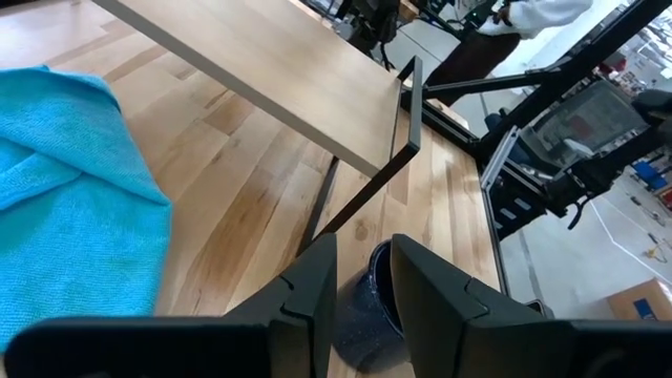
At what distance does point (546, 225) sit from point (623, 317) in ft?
2.71

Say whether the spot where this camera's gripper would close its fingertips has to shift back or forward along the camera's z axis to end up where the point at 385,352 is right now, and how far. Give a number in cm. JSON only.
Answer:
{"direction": "forward", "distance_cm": 16.5}

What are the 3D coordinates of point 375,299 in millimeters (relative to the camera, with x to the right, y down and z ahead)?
(28, 83, 260)

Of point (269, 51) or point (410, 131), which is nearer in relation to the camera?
point (410, 131)

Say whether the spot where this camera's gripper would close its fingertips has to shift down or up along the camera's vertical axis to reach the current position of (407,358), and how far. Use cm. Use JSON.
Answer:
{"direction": "down", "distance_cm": 11.6}

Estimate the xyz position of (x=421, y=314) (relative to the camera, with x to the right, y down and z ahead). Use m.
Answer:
(0.019, 0.028, 0.076)

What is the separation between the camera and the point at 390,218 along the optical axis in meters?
0.48

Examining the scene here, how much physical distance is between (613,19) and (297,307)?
2.557 feet

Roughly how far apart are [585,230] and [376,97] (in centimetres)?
383.2

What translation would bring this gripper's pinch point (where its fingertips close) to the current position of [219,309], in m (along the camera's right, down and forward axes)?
(-0.108, 0.078, 0.171)

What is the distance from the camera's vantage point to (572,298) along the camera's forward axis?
7.761 ft

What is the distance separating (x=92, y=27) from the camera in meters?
0.40

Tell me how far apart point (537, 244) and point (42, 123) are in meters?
2.96

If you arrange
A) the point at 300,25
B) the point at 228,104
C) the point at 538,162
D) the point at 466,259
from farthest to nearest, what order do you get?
the point at 538,162, the point at 466,259, the point at 228,104, the point at 300,25

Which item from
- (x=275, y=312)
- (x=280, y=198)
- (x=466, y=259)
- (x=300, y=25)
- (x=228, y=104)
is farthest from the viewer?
(x=466, y=259)

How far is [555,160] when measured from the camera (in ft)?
7.61

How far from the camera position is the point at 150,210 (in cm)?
29.0

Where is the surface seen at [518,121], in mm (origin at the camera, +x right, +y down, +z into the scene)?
(380, -149, 714)

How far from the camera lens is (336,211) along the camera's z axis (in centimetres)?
42.8

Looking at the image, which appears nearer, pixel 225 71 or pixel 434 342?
pixel 434 342

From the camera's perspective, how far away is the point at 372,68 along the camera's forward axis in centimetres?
37.5

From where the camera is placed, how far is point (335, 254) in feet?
0.30

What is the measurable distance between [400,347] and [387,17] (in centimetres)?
62.9

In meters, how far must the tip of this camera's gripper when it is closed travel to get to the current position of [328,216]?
0.31

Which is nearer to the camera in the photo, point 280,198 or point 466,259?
point 280,198

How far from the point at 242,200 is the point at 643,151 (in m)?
0.71

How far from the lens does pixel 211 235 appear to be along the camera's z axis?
316 mm
